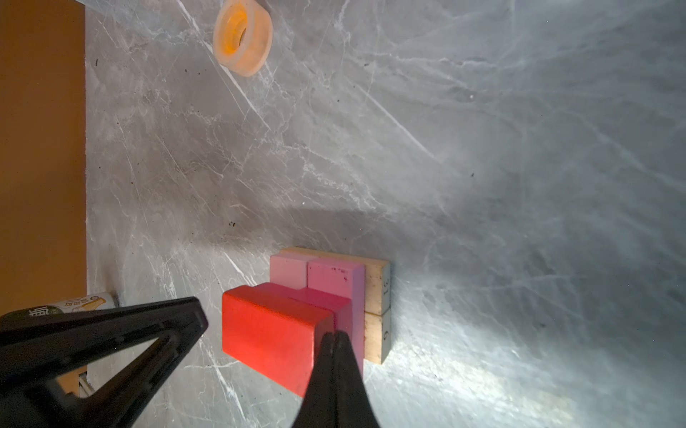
- the surface at (x=161, y=372) depth from viewpoint: 0.114 m
- the surface at (x=598, y=46) z-depth: 0.094 m
- the surface at (x=512, y=95) vs the surface at (x=204, y=373) nearer camera: The surface at (x=512, y=95)
- nearer of the surface at (x=336, y=345) and the surface at (x=242, y=174): The surface at (x=336, y=345)
